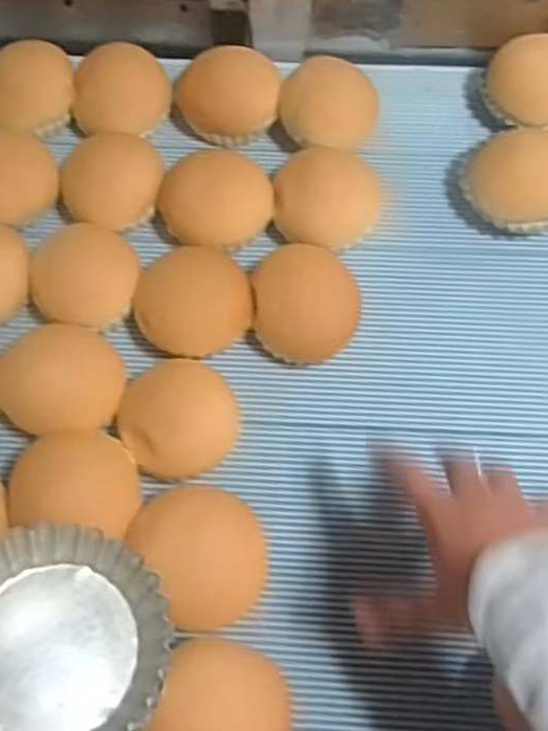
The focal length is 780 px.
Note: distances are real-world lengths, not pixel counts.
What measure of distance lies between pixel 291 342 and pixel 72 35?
0.381 m

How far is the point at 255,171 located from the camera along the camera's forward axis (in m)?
0.647

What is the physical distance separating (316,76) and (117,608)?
473 millimetres

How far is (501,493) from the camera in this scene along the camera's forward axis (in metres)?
0.467

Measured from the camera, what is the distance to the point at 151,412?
558mm

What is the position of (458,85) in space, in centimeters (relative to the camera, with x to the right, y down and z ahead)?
(17.4, -26.5, 71.9)

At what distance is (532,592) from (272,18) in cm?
54.1

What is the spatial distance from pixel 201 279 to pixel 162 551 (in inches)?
7.92

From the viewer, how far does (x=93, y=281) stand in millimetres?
603

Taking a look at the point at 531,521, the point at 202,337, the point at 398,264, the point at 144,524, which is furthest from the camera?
the point at 398,264

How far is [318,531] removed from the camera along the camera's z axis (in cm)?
57.7

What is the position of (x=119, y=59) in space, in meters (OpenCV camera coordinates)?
(-0.136, -0.270, 0.665)

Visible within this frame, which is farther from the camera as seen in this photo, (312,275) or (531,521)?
(312,275)

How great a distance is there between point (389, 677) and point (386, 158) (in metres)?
0.417

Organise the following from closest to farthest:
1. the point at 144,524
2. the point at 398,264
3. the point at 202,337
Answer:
the point at 144,524
the point at 202,337
the point at 398,264

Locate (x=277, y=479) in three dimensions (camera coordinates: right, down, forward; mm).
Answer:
(2, 84, 588)

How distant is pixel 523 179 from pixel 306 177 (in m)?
0.181

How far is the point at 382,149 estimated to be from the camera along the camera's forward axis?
2.249ft

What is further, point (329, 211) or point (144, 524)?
point (329, 211)

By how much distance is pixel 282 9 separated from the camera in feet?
2.230

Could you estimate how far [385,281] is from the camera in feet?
2.157

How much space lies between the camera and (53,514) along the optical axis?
1.773ft

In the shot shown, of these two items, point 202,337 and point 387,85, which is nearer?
point 202,337
